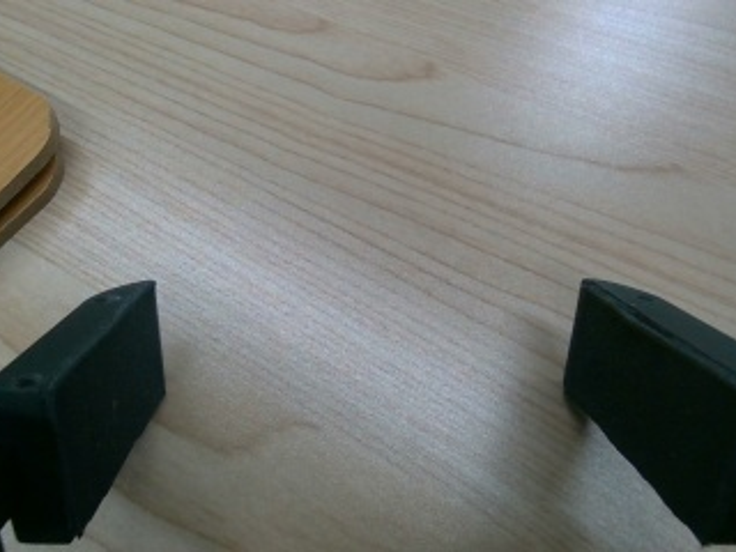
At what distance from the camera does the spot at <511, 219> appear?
0.117 metres
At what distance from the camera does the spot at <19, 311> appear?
0.099 metres
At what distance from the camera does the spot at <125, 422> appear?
0.072 metres
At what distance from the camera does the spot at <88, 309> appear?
0.073 metres
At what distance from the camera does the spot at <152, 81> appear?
0.127 metres
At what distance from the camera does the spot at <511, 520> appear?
0.091 metres
